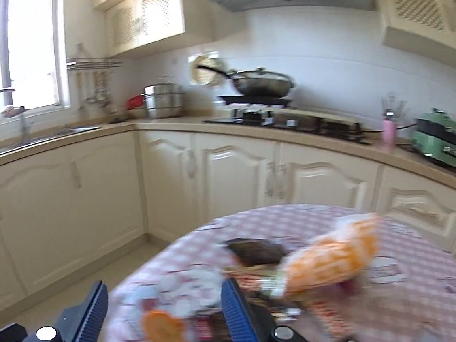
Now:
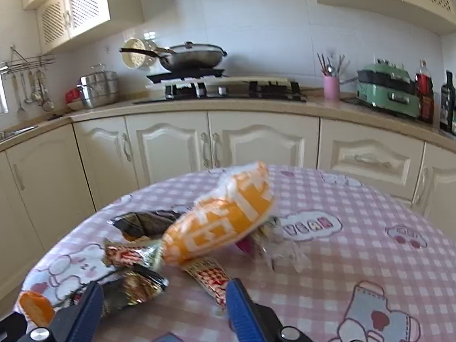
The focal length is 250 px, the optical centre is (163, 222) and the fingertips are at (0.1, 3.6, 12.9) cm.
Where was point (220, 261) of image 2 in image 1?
[324, 295]
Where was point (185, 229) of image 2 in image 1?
[310, 264]
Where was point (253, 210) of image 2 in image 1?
[365, 255]
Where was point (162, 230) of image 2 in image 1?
[273, 260]
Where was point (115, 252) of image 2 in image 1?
[234, 277]
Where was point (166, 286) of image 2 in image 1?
[294, 316]
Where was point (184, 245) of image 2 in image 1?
[306, 279]
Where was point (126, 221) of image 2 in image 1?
[238, 247]
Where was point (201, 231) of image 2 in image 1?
[323, 267]
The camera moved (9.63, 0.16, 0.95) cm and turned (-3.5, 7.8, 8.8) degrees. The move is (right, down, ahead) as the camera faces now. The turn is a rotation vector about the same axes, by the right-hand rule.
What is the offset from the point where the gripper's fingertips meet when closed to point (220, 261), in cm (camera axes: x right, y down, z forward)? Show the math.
Match in image 1: (324, 295)
Lens distortion: too large to triangulate
Estimated depth ≈ 24.3 cm
Right of the camera ≈ 5.7 cm
Down from the camera ≈ 4.0 cm
Offset = (right, down, depth) - fingertips = (5.7, 4.0, 24.3) - (0.1, 3.6, 12.9) = (5.6, 0.4, 11.4) cm
Between the fingers? no
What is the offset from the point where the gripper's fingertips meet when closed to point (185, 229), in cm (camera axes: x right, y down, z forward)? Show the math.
Match in image 1: (310, 264)
Lens distortion: too large to triangulate
Estimated depth ≈ 22.0 cm
Right of the camera = (x - centre x) × depth / focal length = (185 - 163) × 22.0 / 250 = 1.9 cm
Down from the camera = (y - centre y) × depth / focal length = (229 - 222) × 22.0 / 250 = 0.6 cm
Offset = (right, down, depth) - fingertips = (1.9, 0.6, 22.0) - (0.1, 3.6, 12.9) = (1.8, -3.0, 9.1) cm
Between the fingers? no
